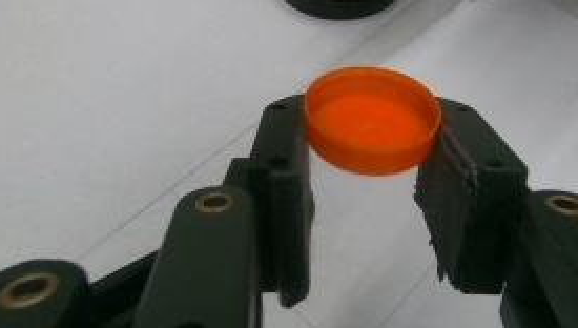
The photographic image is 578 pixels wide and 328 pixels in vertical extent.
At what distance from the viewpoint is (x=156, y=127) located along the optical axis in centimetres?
19.8

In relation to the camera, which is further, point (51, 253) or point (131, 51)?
point (131, 51)

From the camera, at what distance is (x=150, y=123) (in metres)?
0.199

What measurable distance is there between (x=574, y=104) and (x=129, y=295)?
19.8cm

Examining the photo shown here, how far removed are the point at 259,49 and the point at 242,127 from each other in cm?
4.8

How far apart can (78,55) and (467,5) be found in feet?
0.637

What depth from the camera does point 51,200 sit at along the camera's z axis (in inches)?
7.07

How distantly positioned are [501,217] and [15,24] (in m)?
0.247

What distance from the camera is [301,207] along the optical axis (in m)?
0.085

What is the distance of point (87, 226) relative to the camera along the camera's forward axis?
17.3cm

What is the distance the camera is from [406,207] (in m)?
0.169

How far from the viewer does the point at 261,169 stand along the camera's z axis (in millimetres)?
85

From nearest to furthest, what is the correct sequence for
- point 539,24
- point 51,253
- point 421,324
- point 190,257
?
point 190,257
point 421,324
point 51,253
point 539,24

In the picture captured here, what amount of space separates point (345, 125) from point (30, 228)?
128 millimetres

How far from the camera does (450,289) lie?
0.150 meters

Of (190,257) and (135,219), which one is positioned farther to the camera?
(135,219)

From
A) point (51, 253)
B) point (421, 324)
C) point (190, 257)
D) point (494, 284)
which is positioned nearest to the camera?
point (190, 257)

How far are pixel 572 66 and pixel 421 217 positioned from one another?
0.115 metres

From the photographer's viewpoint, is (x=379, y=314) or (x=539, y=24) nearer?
(x=379, y=314)

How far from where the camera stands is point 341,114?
0.114 metres

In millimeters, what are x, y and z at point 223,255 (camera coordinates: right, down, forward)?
(-9, 13, 68)

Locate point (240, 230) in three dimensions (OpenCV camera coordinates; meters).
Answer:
(-0.007, 0.011, 0.073)

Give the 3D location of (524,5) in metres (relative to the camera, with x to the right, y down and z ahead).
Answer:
(0.124, -0.084, 0.231)
